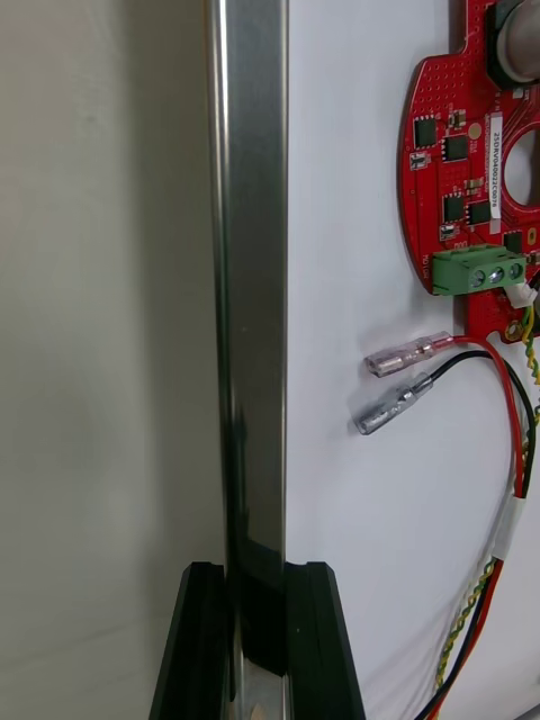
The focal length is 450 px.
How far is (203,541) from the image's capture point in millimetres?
127

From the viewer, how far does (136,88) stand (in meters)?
0.090

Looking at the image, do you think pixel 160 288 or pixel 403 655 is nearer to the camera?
pixel 160 288

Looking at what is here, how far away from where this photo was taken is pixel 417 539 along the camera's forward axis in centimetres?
15.8

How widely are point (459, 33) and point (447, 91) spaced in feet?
0.044

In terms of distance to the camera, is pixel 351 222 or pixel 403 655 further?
pixel 403 655

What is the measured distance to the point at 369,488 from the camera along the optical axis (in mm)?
143

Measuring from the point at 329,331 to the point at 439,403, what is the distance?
5.0 cm

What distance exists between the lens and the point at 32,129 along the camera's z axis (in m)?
0.087

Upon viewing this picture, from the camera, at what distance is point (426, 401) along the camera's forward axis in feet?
0.464

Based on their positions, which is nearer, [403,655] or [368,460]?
[368,460]

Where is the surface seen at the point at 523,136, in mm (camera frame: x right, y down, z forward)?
(75, -64, 126)

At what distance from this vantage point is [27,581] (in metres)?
0.113

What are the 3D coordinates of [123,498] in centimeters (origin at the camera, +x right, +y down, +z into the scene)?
(-3.6, 3.6, 11.5)

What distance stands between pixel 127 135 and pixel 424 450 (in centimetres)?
12.5

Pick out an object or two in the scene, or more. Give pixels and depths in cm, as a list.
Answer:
- board (473, 168): 12.1 cm

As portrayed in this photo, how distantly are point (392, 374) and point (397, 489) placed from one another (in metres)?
0.042

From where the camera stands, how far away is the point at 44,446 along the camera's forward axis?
0.343 feet
